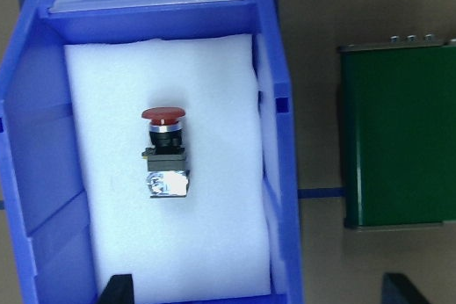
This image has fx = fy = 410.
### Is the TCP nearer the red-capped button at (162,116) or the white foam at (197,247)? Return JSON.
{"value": "red-capped button"}

